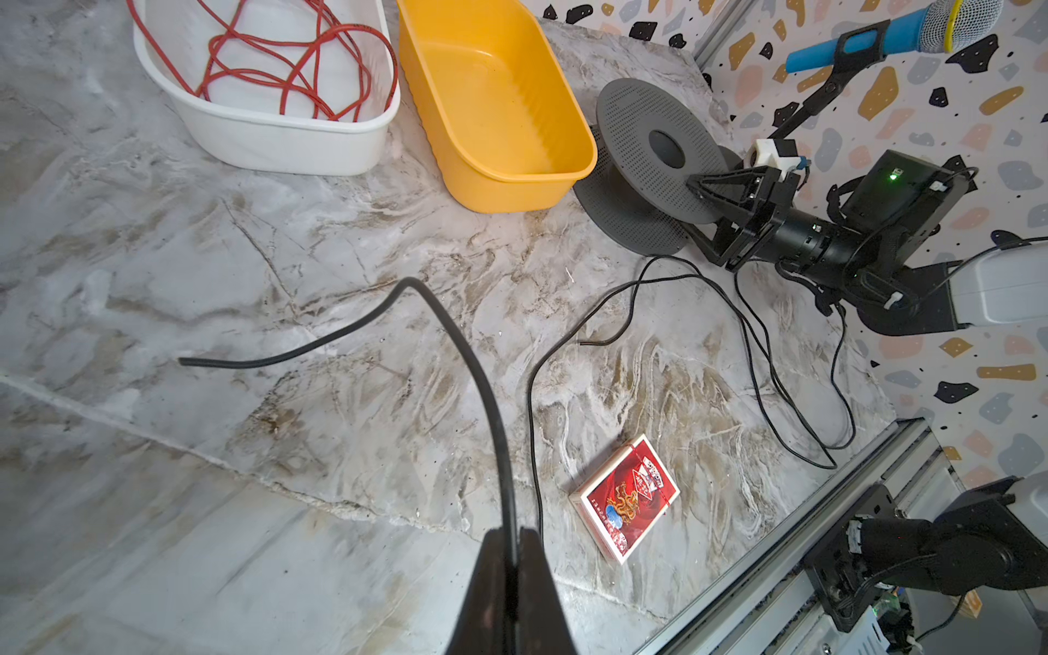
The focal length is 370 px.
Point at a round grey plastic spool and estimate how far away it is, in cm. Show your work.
Position in the image: (656, 144)
Endpoints: (634, 251), (675, 98)
Apparent size = √((675 − 634)² + (251 − 98)²) = 158 px
True size ≈ 19.9 cm
Depth = focal length × true size ÷ apparent size = 370 × 19.9 ÷ 158 = 46.6 cm
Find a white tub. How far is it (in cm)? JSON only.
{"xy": [238, 126], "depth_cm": 25.5}
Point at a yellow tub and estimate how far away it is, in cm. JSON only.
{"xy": [511, 140], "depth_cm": 42.6}
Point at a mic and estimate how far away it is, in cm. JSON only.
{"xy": [947, 25], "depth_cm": 36.9}
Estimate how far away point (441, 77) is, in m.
0.41
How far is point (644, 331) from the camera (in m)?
0.41
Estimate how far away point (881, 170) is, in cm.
34.5
